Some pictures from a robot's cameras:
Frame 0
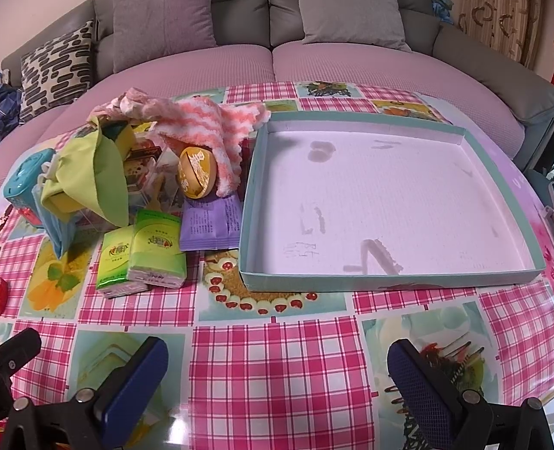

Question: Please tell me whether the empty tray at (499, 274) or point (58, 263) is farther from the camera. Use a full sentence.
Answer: Out of the empty tray at (499, 274) and point (58, 263), the one further from the camera is point (58, 263).

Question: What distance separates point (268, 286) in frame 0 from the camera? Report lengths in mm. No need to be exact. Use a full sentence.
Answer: The photo places point (268, 286) in frame 0 at a depth of 190 mm.

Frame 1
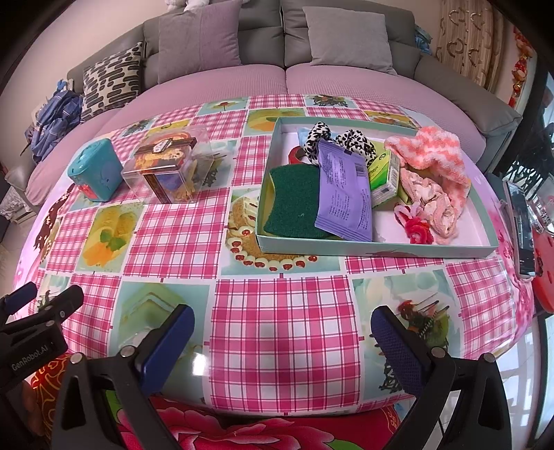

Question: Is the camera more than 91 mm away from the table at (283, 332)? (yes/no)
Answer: yes

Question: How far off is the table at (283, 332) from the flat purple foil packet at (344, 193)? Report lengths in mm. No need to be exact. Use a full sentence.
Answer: The distance from the flat purple foil packet at (344, 193) to the table at (283, 332) is 132 mm.

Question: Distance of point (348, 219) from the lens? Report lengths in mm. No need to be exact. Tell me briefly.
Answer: The photo places point (348, 219) at a depth of 177 mm.

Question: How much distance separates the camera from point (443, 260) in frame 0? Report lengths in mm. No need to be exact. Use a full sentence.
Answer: From where the picture was taken, point (443, 260) in frame 0 is about 205 mm away.

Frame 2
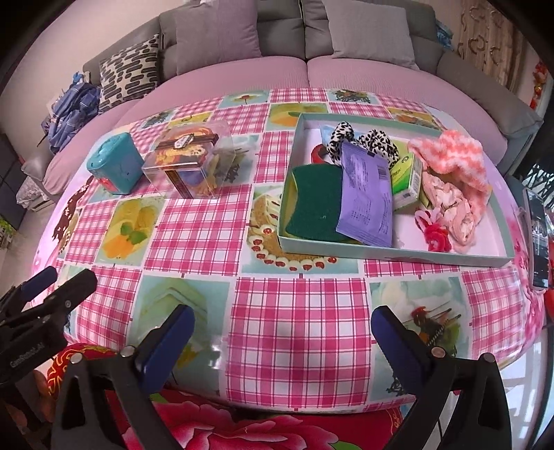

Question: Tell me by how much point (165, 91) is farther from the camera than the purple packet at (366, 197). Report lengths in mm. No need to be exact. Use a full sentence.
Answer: The front-to-back separation from the purple packet at (366, 197) back to point (165, 91) is 430 mm.

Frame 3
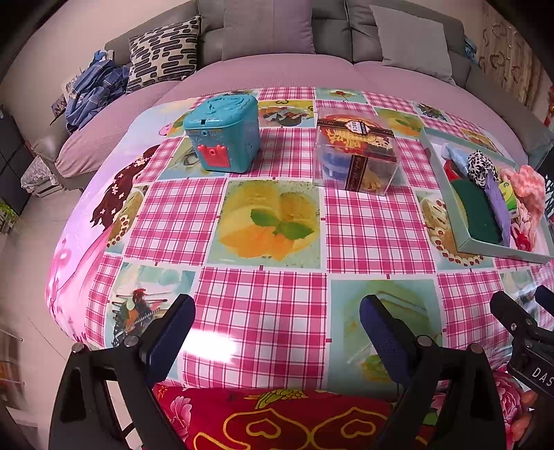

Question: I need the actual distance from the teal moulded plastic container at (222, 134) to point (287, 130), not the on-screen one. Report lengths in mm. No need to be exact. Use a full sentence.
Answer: The vector from the teal moulded plastic container at (222, 134) to point (287, 130) has a length of 149 mm.

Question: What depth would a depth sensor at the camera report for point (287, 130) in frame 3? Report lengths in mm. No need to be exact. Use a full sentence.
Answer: From the lens, point (287, 130) in frame 3 is about 321 mm away.

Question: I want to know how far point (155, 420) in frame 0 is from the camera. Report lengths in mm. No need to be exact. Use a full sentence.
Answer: Seen from the camera, point (155, 420) in frame 0 lies at a depth of 133 mm.

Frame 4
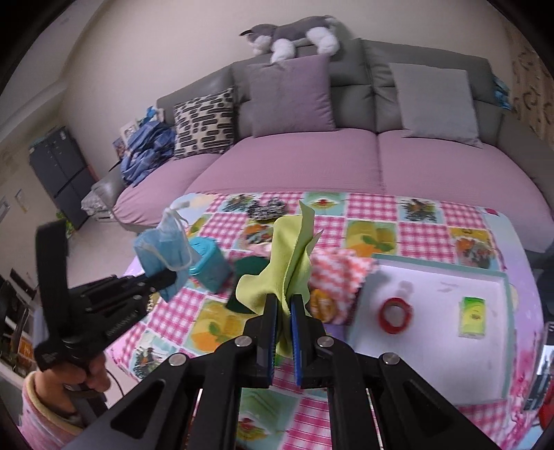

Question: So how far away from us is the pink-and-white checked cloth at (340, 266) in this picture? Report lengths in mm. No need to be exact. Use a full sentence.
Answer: The distance from the camera to the pink-and-white checked cloth at (340, 266) is 306 mm.

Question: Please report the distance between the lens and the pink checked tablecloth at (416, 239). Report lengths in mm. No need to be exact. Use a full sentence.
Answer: The distance from the camera to the pink checked tablecloth at (416, 239) is 385 mm.

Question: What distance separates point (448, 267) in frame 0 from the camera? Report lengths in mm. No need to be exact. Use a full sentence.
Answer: The distance between the lens and point (448, 267) in frame 0 is 200 mm.

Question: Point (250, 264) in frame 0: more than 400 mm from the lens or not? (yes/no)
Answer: no

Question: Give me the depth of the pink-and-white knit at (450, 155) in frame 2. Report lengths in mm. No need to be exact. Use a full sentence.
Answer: The camera sees the pink-and-white knit at (450, 155) in frame 2 at a depth of 177 mm.

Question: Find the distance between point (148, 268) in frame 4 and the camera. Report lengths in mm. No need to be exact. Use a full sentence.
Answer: Point (148, 268) in frame 4 appears at a camera distance of 189 mm.

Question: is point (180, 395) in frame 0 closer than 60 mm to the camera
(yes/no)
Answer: no

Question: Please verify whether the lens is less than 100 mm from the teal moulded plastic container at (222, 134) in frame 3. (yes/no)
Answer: no

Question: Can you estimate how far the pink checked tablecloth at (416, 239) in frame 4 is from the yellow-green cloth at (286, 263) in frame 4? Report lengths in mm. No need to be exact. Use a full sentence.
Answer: distance from the yellow-green cloth at (286, 263) in frame 4 to the pink checked tablecloth at (416, 239) in frame 4 is roughly 375 mm

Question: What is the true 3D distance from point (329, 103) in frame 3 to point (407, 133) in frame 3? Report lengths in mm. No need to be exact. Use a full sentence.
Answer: Point (329, 103) in frame 3 and point (407, 133) in frame 3 are 170 mm apart.

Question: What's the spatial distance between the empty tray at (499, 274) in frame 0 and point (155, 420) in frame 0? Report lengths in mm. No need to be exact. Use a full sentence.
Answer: The actual distance between the empty tray at (499, 274) in frame 0 and point (155, 420) in frame 0 is close to 299 mm.

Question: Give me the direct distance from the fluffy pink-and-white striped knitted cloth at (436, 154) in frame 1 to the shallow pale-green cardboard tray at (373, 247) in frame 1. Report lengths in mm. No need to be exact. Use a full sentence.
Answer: The straight-line distance between the fluffy pink-and-white striped knitted cloth at (436, 154) in frame 1 and the shallow pale-green cardboard tray at (373, 247) in frame 1 is 138 mm.

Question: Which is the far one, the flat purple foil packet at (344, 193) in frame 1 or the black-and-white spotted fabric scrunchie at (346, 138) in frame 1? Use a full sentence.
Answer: Looking at the flat purple foil packet at (344, 193) in frame 1 and the black-and-white spotted fabric scrunchie at (346, 138) in frame 1, the one further back is the black-and-white spotted fabric scrunchie.

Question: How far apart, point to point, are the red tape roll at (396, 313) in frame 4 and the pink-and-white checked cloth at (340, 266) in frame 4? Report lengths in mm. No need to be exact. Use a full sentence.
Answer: The red tape roll at (396, 313) in frame 4 and the pink-and-white checked cloth at (340, 266) in frame 4 sit about 127 mm from each other.

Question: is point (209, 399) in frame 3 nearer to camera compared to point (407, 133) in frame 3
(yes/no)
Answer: yes

